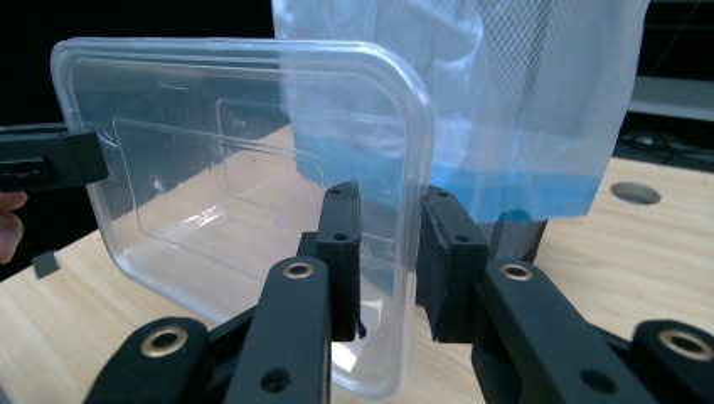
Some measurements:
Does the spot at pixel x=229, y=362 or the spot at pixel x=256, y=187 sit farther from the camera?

The spot at pixel x=256, y=187.

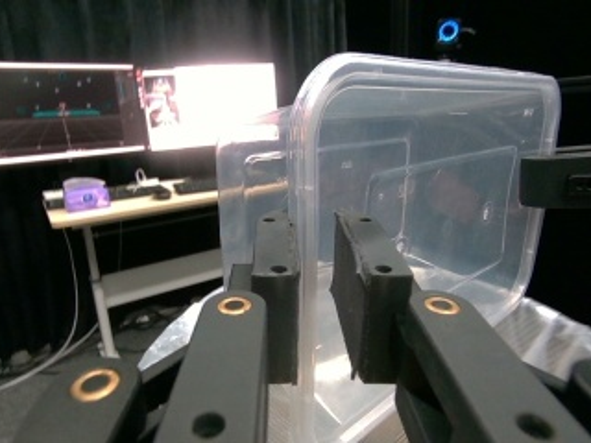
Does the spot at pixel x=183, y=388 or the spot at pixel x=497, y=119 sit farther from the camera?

The spot at pixel x=497, y=119.

